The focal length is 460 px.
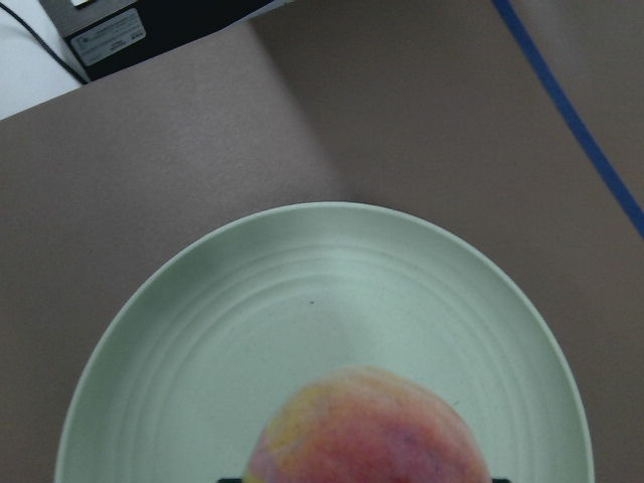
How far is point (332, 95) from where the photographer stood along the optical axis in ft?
0.910

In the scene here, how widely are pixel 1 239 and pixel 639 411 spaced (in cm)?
34.6

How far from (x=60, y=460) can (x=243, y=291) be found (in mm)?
103

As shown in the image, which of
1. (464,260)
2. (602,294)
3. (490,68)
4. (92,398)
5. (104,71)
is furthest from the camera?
(104,71)

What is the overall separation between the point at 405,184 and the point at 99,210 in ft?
0.556

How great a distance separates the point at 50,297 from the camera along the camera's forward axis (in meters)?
0.238

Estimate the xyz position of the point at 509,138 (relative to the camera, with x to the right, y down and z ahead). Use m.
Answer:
(0.112, -0.061, 0.277)

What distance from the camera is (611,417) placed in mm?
239

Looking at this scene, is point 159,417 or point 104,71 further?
point 104,71

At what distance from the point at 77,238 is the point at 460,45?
9.94 inches

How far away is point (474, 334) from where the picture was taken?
9.12 inches

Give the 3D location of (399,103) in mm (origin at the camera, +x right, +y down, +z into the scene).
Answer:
(47, -82, 278)

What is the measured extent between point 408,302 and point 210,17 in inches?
10.13

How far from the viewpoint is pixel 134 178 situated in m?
0.257

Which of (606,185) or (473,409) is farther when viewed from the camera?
(606,185)

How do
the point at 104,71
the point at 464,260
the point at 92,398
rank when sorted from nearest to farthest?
the point at 92,398 < the point at 464,260 < the point at 104,71

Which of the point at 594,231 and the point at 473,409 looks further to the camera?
the point at 594,231

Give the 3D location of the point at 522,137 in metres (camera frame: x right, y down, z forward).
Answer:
(0.120, -0.061, 0.277)

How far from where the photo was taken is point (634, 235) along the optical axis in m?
0.265

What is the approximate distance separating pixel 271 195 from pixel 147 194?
2.67 inches

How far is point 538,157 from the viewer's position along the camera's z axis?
274mm

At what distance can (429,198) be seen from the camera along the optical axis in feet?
0.865

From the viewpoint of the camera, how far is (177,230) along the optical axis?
9.88 inches
